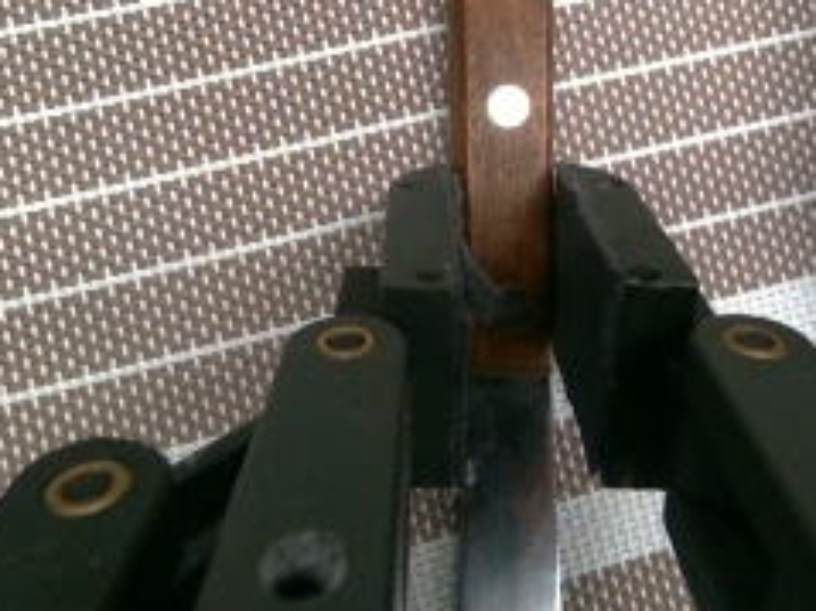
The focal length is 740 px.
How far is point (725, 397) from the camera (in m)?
0.065
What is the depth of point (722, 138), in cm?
11.5
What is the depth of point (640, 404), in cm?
7.8
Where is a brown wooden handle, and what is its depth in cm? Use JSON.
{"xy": [503, 56], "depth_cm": 9.5}
